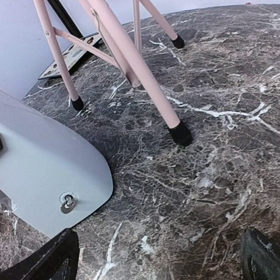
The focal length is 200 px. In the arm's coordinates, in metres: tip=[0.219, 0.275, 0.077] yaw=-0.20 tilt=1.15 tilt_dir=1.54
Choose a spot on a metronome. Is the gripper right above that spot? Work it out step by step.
Metronome: pixel (30, 169)
Spot straight below the gripper: (190, 254)
Gap right in the image ≈ -0.118 m
Gap up in the image ≈ 0.058 m
Image right, in the arm's axes = (cos(yaw), sin(yaw)) = (cos(-0.20), sin(-0.20)) = (0.980, -0.199)
Image up, in the arm's axes = (-sin(yaw), cos(yaw)) = (0.199, 0.980)
Move = gap right * image right + gap up * image up = -0.118 * (0.980, -0.199) + 0.058 * (0.199, 0.980) = (-0.104, 0.080) m
Target = tip + move = (0.219, 0.275) + (-0.104, 0.080) = (0.115, 0.355) m
Distance to move = sqrt((-0.104)^2 + 0.080^2) = 0.131 m
Lined up (within 0.02 m)? 0.131 >= 0.02, so no
